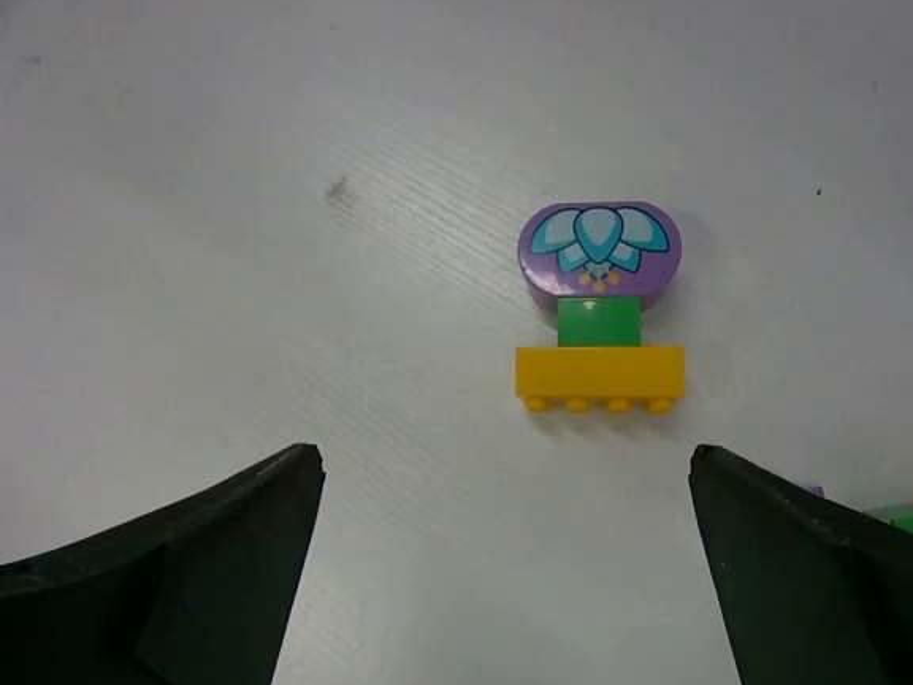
In this frame, does nudging the gripper right put more distance between it and the yellow lego at (573, 376)? Answer: no
is the green brick at (587, 321) left of your jaws? Answer: no
Picture the gripper moving 19 cm forward the way it points: would its fingertips end up past the green brick at (587, 321)? Answer: yes
